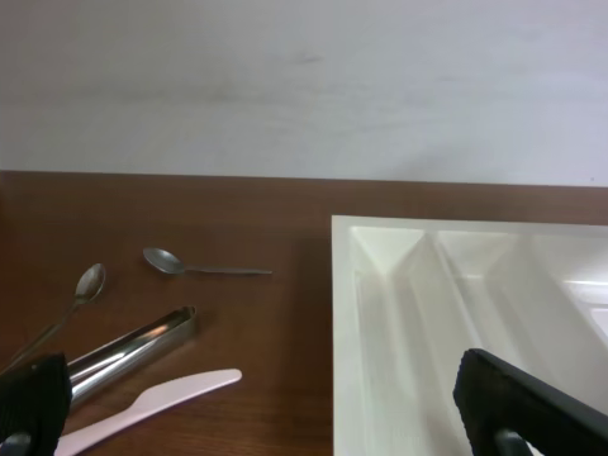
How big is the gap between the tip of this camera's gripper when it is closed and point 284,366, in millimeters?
232

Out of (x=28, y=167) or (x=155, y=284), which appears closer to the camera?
(x=155, y=284)

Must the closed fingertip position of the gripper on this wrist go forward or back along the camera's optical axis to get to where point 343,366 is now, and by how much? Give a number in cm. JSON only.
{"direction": "forward", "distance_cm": 16.7}

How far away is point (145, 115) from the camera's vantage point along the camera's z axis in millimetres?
591

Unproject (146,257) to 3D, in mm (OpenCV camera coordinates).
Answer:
(-162, 30, 408)

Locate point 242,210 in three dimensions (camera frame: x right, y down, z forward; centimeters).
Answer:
(-8.2, -2.2, 53.6)

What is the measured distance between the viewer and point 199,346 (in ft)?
1.08

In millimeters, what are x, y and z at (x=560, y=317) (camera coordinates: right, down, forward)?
(191, 67, 325)

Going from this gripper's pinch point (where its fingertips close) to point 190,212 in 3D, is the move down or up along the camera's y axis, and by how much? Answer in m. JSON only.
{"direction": "up", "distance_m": 0.055}

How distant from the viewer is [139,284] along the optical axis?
1.303 ft

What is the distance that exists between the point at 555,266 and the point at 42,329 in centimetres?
47.5

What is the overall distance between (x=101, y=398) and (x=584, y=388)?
0.33m

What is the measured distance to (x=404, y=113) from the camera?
0.57 m

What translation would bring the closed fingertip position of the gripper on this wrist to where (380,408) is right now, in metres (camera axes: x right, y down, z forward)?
(0.063, 0.094, 0.201)

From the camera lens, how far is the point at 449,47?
53.3cm

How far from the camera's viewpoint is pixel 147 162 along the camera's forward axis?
2.059 ft

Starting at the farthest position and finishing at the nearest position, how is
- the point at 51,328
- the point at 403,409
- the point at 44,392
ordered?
the point at 51,328
the point at 403,409
the point at 44,392

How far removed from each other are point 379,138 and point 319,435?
0.43 metres

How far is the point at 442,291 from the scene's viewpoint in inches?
14.08

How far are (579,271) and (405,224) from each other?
172 millimetres

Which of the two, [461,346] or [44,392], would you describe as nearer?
[44,392]

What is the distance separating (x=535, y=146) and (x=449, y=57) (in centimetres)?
17.4

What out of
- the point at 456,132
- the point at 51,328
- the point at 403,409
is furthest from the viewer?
the point at 456,132

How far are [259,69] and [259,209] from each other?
0.629ft

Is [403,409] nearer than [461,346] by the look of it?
Yes

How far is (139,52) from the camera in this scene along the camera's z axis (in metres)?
0.55

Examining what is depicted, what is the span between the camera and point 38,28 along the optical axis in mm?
538
